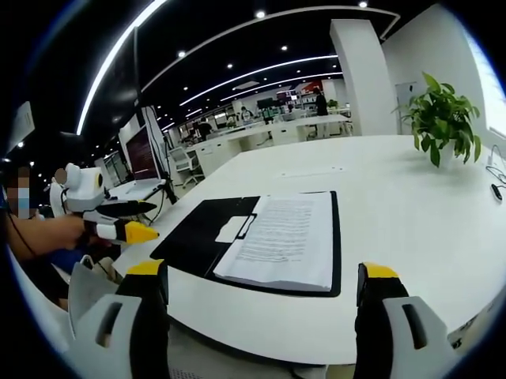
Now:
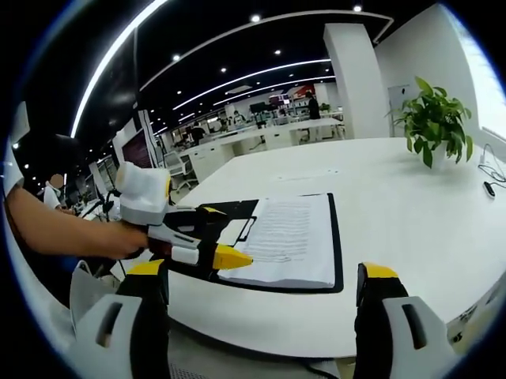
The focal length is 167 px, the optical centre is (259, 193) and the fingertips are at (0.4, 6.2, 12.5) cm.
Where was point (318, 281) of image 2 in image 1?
[314, 284]
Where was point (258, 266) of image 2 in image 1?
[254, 265]
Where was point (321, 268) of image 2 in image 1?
[318, 269]
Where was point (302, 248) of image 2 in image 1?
[300, 248]
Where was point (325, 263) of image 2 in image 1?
[323, 264]
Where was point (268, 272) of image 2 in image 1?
[264, 272]
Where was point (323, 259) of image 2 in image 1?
[322, 260]
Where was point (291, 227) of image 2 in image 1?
[291, 226]
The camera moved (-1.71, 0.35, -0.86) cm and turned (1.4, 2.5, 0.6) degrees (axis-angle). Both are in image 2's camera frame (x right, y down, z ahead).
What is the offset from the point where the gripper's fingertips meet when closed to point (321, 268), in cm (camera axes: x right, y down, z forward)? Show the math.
In image 1: (318, 269)
Lens distortion: noticeable, but triangulation still works here
Without the rotation = (318, 269) rotated by (-1.4, -2.5, -0.6) degrees = (311, 272)
Disparity in x = 311 - 321 = -10 px
Pixels from centre = 311 - 259 = 52 px
Depth = (focal length × move right - pixels from centre × move ahead) / disparity = (167 × (-1.71) - 52 × (-0.86)) / (-10) = (-285.57 - (-44.72)) / (-10) = -240.85 / (-10) = 24.1 cm
Right of the camera ≈ 10.1 cm
Down from the camera ≈ 12.2 cm
From the fingertips = (right, down, depth) - fingertips = (10.1, 12.2, 24.1) - (0.4, 6.2, 12.5) = (9.7, 6.0, 11.6) cm
If I closed now, would that point be between the fingertips? no
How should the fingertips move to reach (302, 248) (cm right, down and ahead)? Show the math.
In image 1: (300, 248)
Lens distortion: small
Without the rotation = (300, 248) rotated by (-1.4, -2.5, -0.6) degrees = (293, 252)
Disparity in x = 293 - 302 = -9 px, too small to triangulate
Depth ≈ 30.3 cm
Right of the camera ≈ 8.3 cm
Down from the camera ≈ 10.6 cm
From the fingertips = (right, down, depth) - fingertips = (8.3, 10.6, 30.3) - (0.4, 6.2, 12.5) = (7.9, 4.4, 17.8) cm
If I closed now, would that point be between the fingertips? no
